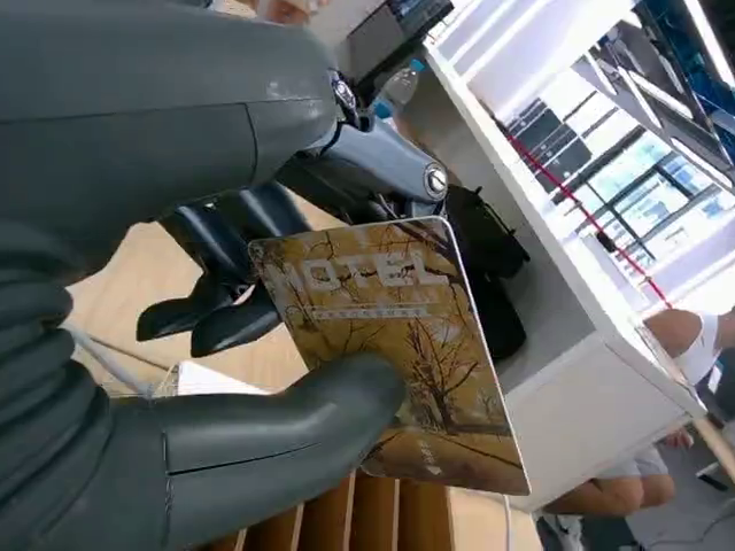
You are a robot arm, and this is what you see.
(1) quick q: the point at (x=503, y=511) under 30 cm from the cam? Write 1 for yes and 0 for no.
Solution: 0
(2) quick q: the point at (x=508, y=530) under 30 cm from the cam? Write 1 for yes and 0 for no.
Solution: 0
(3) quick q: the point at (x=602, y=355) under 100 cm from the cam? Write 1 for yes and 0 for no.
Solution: 1
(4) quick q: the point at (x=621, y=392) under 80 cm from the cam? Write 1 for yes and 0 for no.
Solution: 1
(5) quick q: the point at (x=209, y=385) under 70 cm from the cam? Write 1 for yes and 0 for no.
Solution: 1
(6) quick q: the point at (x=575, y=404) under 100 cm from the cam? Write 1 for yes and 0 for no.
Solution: 1
